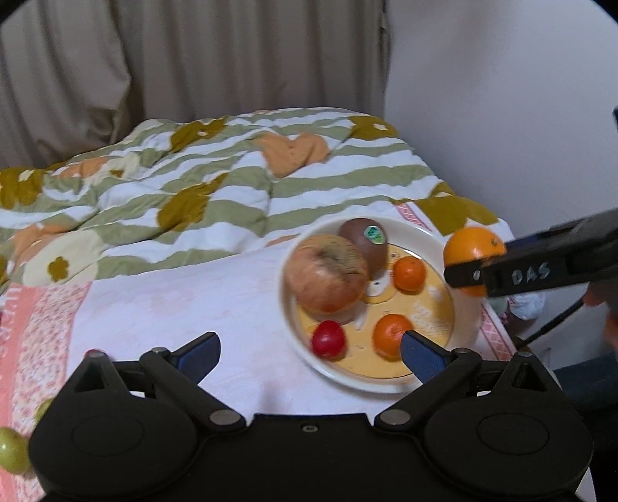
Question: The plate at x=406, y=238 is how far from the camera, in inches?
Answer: 12.5 in from the camera.

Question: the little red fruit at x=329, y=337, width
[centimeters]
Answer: roughly 2.8 cm

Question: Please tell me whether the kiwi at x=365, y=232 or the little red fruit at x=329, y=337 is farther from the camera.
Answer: The kiwi.

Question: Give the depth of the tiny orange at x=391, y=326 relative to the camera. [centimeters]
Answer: Looks like 22.8 cm.

